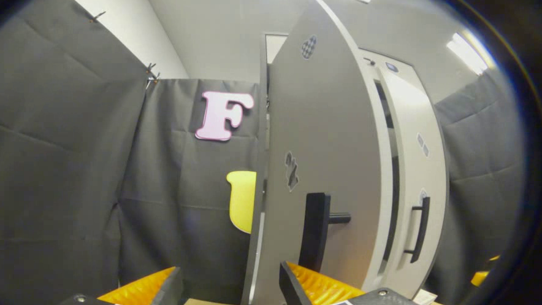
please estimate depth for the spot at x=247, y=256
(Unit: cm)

Approximately 74.6 centimetres.

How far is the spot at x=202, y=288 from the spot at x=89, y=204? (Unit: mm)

Approximately 657 millimetres.

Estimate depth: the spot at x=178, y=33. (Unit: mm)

Approximately 1748 millimetres.

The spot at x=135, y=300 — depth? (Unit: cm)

Approximately 6.0 centimetres.

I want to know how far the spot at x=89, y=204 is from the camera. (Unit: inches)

Approximately 18.9 inches.

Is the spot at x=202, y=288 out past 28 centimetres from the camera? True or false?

True.

